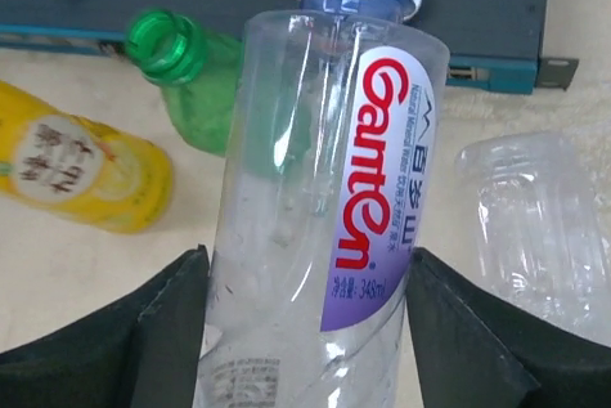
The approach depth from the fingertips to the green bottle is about 10.9 cm.
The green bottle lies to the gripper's left.
